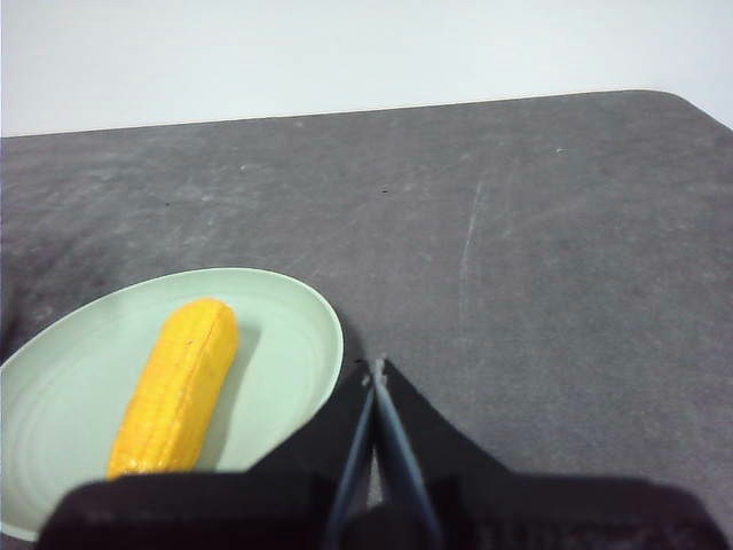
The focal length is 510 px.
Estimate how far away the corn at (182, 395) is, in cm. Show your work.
Real size ~ 4.0 cm
Edge pixels: (138, 379), (214, 407)
Size in the image = sqrt((214 - 138)**2 + (407 - 379)**2) = 81 px
Depth = focal length * real size / size in the image = 510 * 4.0 / 81 = 25.2 cm
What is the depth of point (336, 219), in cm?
47.7
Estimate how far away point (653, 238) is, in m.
0.40
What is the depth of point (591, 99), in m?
0.71
